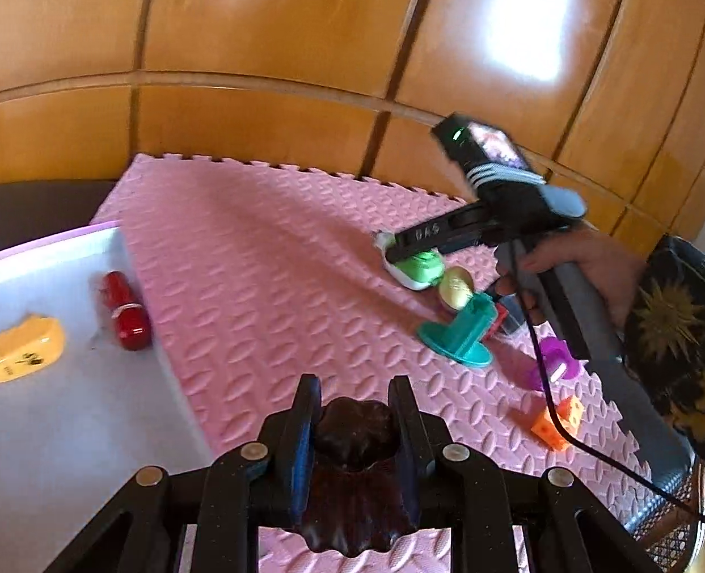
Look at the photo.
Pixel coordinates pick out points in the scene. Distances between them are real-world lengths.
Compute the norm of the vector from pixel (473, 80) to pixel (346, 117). Roughly 22.2 cm.
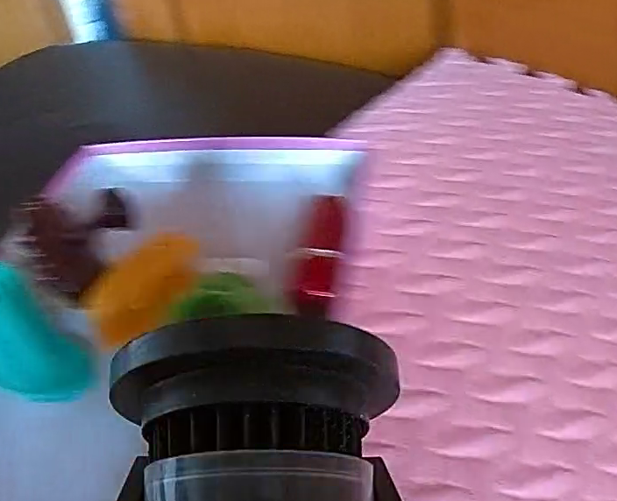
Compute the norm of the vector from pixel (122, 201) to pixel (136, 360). Roughly 17.5 cm.
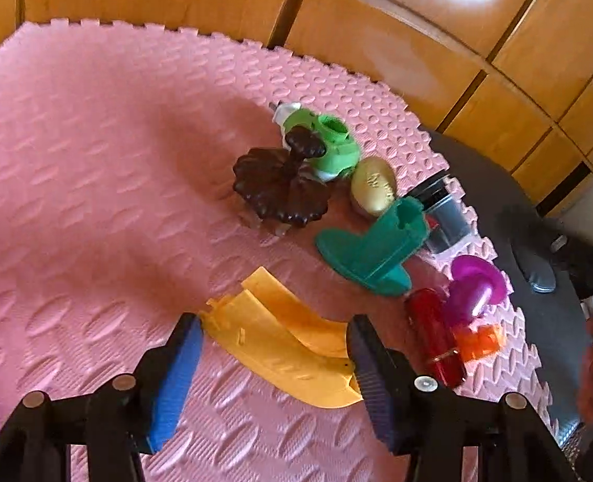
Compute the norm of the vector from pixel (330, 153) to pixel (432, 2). Roughly 38.0 cm.
